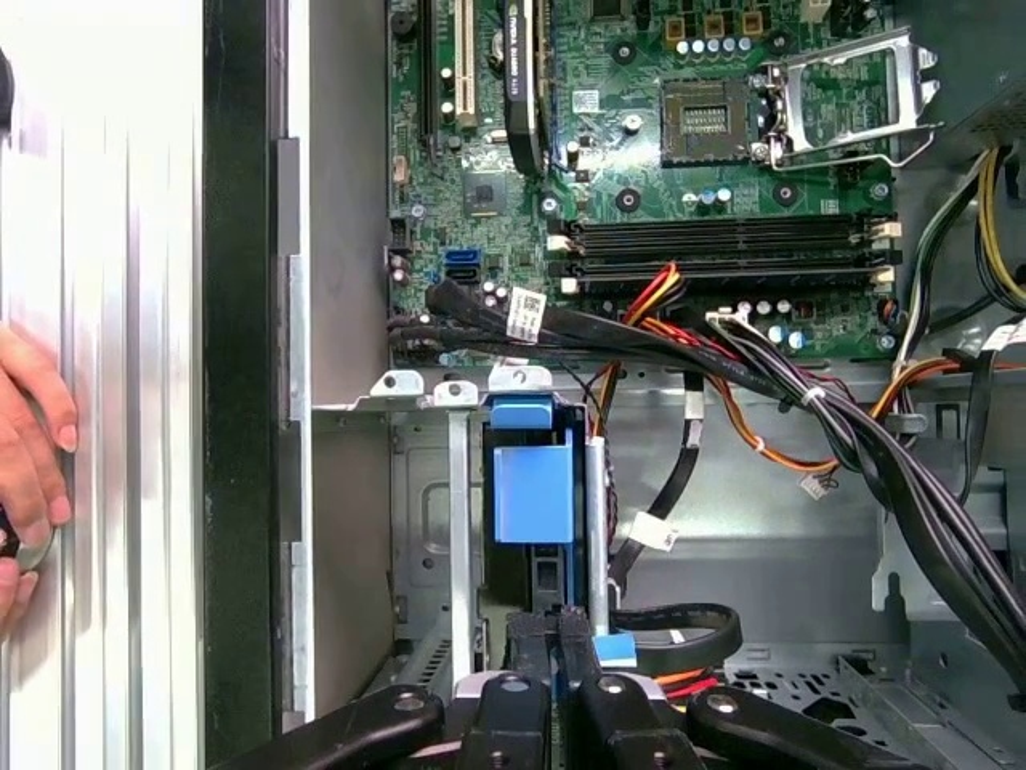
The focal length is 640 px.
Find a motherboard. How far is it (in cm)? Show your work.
Pixel: (582, 143)
Edges: (390, 180), (890, 180)
Apparent size = 890 - 390 = 500 px
True size: about 24.1 cm
Distance = focal length * true size / apparent size = 640 * 24.1 / 500 = 30.8 cm
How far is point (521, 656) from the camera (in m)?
0.133
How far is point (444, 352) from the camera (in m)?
0.309
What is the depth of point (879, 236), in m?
0.285
